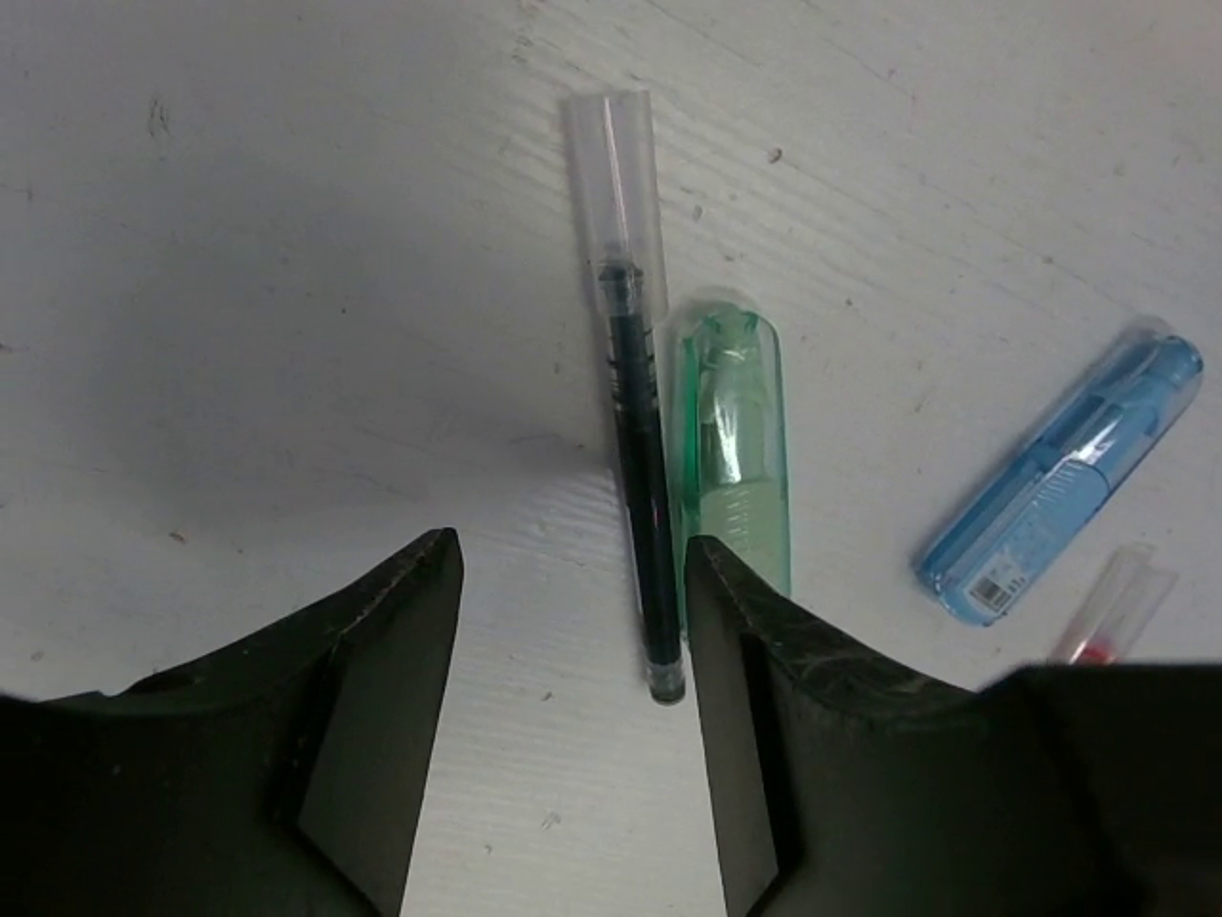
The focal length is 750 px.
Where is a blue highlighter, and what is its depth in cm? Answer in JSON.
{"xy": [1024, 516], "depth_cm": 18.3}
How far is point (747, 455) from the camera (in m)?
0.162
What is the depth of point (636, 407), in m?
0.158
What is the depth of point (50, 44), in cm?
11.9
